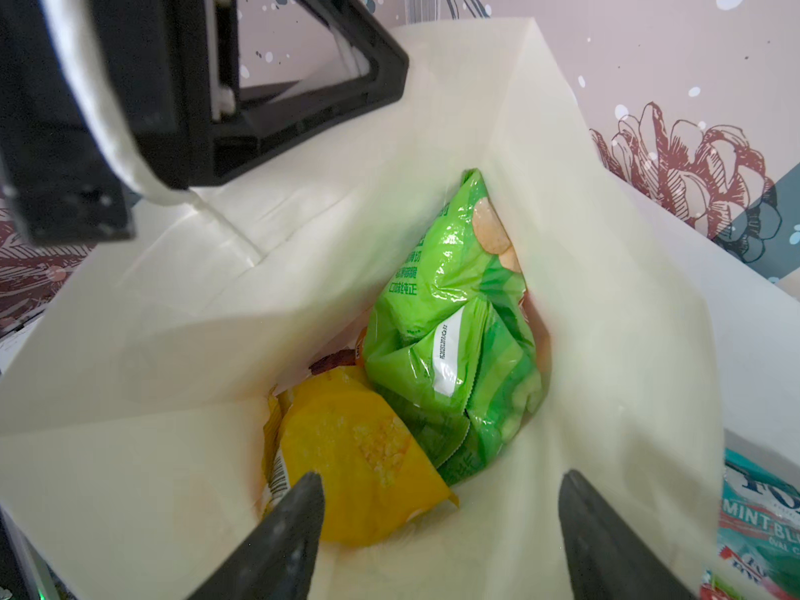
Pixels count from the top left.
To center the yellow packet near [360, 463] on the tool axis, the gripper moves 49 millimetres to the left and 93 millimetres down.
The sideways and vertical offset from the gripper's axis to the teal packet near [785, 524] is 281 millimetres to the right and 192 millimetres down.
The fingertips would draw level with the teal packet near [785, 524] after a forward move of 101 millimetres.
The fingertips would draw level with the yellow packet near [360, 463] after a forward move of 81 millimetres.
